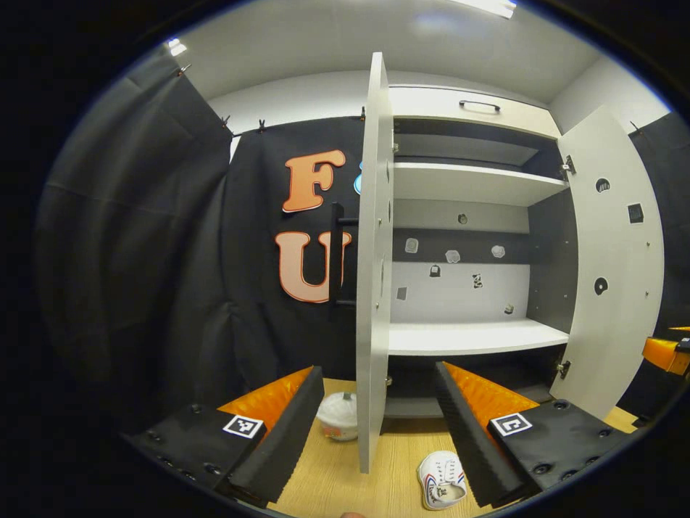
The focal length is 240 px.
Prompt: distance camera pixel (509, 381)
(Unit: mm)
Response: 458

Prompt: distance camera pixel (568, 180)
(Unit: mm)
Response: 379

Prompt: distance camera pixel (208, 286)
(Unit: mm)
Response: 883

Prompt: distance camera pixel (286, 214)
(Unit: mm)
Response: 964

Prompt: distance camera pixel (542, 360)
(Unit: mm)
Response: 444

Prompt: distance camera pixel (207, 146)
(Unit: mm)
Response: 875

